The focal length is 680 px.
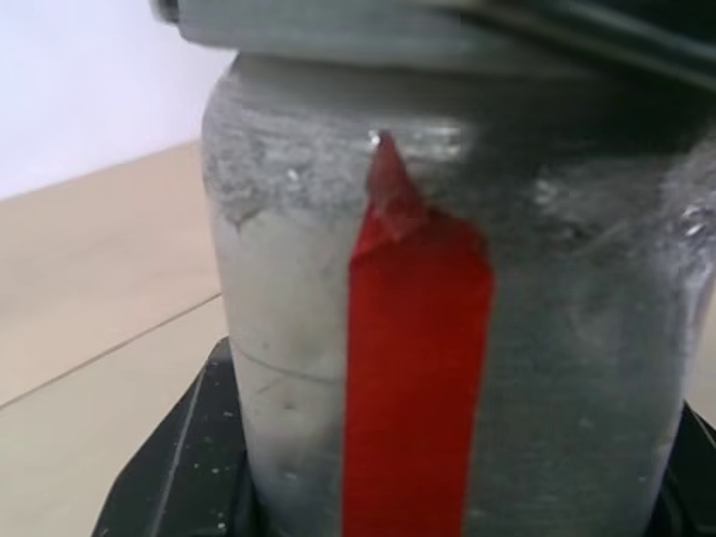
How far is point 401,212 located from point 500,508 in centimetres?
2.6

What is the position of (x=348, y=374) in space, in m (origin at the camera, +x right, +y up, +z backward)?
(-0.001, -0.009, -0.055)

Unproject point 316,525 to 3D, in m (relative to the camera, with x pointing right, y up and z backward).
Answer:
(-0.004, -0.023, -0.059)

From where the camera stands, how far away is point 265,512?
0.206 ft

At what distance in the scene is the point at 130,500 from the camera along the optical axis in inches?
2.40

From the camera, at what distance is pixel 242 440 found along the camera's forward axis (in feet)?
0.220

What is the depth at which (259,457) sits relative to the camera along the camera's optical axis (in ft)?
0.201

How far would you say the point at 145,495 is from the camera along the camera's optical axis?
0.061 meters

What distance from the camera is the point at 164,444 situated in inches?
2.65

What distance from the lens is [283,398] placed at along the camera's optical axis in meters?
0.057

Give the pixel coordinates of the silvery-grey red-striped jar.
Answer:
(461, 418)

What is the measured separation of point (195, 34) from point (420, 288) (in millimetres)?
29

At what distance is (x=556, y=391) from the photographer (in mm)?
54
